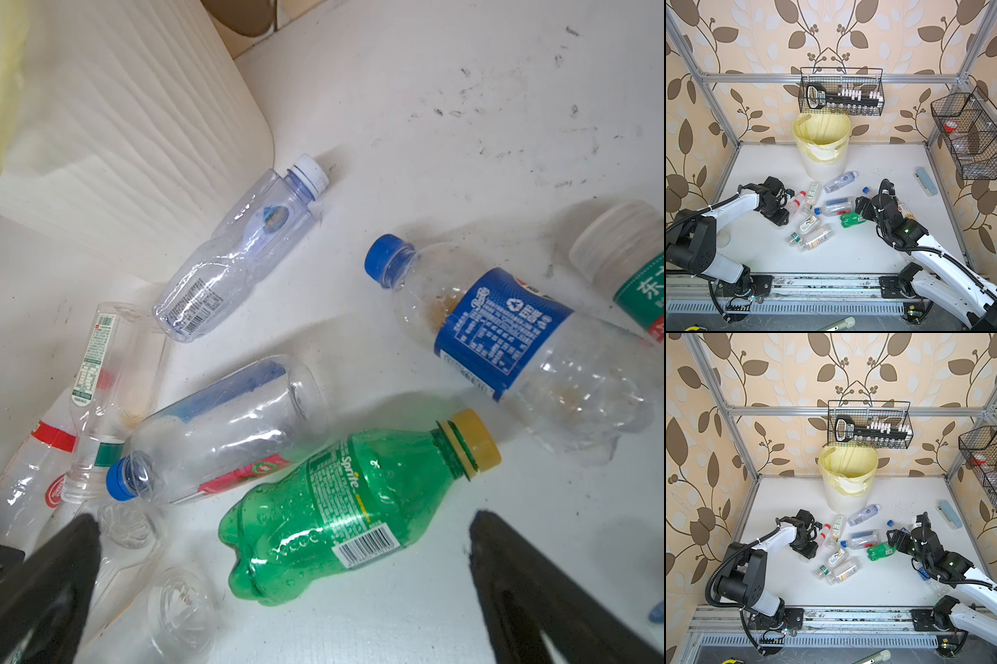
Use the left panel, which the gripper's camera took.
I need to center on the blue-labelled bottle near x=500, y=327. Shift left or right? right
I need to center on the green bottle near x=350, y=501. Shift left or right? right
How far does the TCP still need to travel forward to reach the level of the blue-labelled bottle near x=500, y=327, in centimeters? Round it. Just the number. 10
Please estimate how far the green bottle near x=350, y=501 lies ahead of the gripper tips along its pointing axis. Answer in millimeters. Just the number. 73
